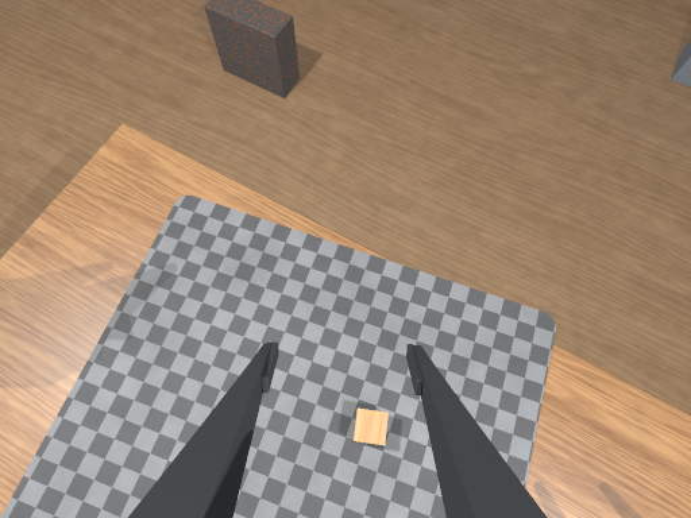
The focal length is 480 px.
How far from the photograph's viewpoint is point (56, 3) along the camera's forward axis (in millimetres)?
1926

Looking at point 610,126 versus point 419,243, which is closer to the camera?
point 419,243

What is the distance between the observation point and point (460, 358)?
0.481 meters

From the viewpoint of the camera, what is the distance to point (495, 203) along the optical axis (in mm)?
1602

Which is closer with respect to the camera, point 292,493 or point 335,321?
point 292,493

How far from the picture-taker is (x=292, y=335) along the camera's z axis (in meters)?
0.488

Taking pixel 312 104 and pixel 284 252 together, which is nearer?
pixel 284 252

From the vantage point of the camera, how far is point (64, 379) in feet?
1.547

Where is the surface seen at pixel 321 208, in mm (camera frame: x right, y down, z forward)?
(-79, -169, 1589)

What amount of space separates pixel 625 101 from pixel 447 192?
2.599 feet

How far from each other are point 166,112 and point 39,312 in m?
1.404

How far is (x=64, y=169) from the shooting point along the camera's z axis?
1.636m

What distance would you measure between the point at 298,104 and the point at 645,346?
4.555 feet

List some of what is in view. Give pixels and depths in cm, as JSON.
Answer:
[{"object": "block", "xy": [370, 426], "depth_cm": 42.9}]

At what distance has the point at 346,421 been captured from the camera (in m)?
0.457

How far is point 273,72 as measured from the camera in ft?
5.414

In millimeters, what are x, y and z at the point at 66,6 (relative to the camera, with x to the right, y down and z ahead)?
(-1122, -1019, 1921)

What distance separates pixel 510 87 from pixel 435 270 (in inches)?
31.82
